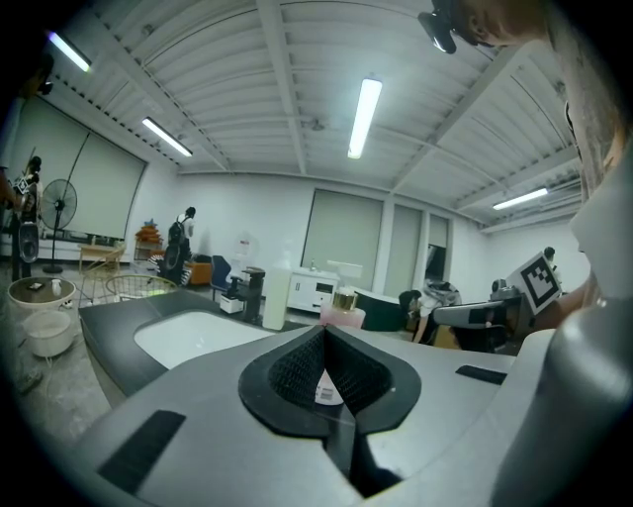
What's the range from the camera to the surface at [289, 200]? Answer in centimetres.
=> 317.2 centimetres
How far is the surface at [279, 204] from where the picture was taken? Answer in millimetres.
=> 3155 millimetres
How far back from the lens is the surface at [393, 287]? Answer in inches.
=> 121.9 inches
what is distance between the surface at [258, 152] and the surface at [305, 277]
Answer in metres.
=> 2.659 metres
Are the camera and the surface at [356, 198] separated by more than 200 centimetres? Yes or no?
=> yes
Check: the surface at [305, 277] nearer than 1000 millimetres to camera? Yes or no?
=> no
